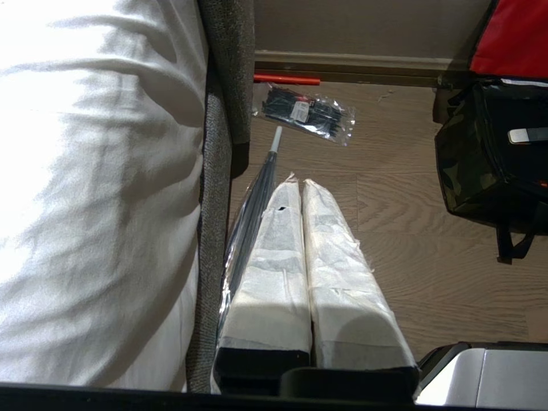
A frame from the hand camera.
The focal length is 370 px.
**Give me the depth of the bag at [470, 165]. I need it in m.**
The camera is 0.700 meters from the bag at [470, 165].

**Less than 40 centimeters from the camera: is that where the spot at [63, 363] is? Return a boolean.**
True

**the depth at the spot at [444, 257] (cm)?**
I'd estimate 73.9 centimeters.

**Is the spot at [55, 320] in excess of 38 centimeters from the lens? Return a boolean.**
False

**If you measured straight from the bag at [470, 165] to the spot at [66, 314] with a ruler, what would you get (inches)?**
~28.2 inches

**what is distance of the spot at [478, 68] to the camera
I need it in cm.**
Roughly 69.2 centimeters.

